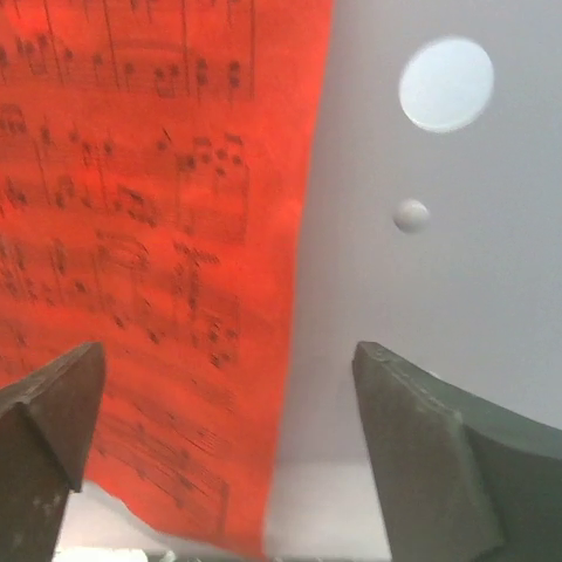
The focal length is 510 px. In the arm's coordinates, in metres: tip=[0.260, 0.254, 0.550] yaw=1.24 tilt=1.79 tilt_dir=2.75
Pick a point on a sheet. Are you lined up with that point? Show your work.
Sheet: pixel (101, 120)
Where the gripper would land if lowered vertically: (223, 385)
Offset right in the picture ≈ -0.011 m
Offset up in the picture ≈ 0.020 m
Picture right, in the arm's axes = (cos(yaw), sin(yaw)) = (cos(1.24), sin(1.24)) = (0.325, 0.946)
Picture up, in the arm's axes = (-sin(yaw), cos(yaw)) = (-0.946, 0.325)
Move = offset right · picture right + offset up · picture up = -0.011 · (0.325, 0.946) + 0.020 · (-0.946, 0.325) = (-0.022, -0.004) m
Goal = tip + move = (0.260, 0.254) + (-0.022, -0.004) = (0.238, 0.250) m
Length of the move = √((-0.022)² + (-0.004)²) = 0.022 m
Lined up (within 0.02 m)? 0.022 ≥ 0.02, so no
